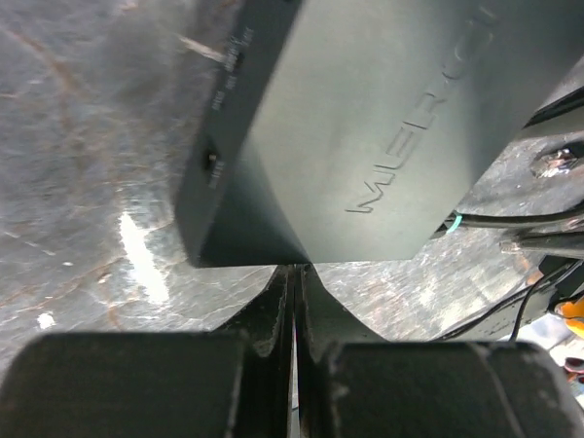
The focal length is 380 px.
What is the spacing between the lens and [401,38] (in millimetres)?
84

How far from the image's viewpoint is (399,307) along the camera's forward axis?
27.7 cm

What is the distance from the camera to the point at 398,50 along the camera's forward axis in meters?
0.086

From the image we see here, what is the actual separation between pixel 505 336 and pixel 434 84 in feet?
1.741

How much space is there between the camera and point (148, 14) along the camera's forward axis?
0.083m

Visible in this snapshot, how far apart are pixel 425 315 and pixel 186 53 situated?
0.957 ft

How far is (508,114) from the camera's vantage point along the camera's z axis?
122 mm

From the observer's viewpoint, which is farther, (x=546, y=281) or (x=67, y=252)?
(x=546, y=281)

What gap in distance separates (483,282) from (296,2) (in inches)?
12.37

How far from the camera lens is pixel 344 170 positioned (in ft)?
0.358

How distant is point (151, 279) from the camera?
14.4cm

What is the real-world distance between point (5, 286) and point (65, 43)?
8.0cm

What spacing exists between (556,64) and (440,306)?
0.787 ft

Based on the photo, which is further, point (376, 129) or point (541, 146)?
point (541, 146)

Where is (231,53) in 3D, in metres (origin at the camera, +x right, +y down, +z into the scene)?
(-0.015, -0.041, 0.094)

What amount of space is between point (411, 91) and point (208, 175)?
0.058m

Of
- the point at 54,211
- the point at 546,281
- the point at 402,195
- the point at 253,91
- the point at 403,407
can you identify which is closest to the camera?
the point at 403,407

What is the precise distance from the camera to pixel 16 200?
0.101m

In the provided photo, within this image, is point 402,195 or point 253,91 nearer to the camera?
point 253,91

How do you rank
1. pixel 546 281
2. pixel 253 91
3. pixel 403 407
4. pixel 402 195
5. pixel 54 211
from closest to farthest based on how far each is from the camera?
pixel 403 407 → pixel 253 91 → pixel 54 211 → pixel 402 195 → pixel 546 281

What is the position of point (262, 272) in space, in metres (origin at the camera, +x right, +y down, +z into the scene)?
(-0.013, 0.024, 0.171)

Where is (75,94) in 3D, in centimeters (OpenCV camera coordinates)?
(-5.0, -2.9, 8.8)

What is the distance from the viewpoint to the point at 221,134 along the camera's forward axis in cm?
9.8
